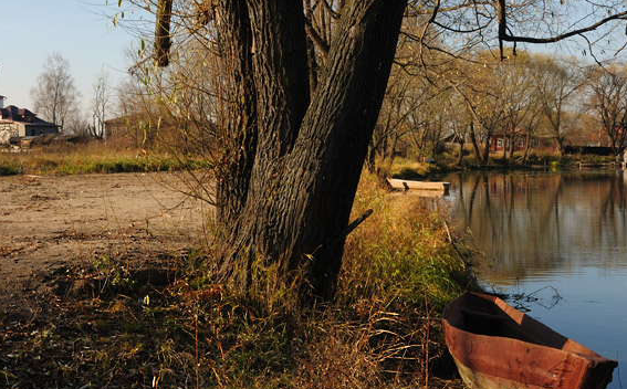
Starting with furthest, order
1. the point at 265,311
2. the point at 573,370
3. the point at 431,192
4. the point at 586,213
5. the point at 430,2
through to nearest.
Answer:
the point at 586,213
the point at 431,192
the point at 430,2
the point at 265,311
the point at 573,370

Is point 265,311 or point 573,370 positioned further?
point 265,311

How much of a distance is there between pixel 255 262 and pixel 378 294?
194 centimetres

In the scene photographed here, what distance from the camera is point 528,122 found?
63887mm

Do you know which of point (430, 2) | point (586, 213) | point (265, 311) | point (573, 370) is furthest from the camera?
point (586, 213)

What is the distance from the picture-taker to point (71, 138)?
40032mm

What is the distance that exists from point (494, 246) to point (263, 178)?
1188cm

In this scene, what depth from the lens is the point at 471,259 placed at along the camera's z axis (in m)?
14.9

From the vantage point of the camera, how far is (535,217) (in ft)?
79.1

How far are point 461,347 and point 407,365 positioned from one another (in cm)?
73

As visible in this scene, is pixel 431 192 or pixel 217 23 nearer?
pixel 217 23

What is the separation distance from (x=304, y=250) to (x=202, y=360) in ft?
4.96

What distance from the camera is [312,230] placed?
6.85 metres

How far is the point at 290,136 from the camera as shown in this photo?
23.0 feet

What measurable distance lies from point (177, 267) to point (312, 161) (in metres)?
1.91

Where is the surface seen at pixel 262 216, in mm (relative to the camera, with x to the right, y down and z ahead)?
(-469, 198, 6933)

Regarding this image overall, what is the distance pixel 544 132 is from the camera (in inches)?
2711

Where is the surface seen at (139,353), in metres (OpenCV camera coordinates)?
(-1.37, 1.26, 5.86)

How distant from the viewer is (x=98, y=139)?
3586 cm

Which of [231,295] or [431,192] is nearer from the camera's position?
[231,295]

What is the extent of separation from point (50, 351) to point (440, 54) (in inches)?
516

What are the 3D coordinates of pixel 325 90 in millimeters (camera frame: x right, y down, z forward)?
(96, -894, 6583)

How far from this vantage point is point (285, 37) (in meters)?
6.93
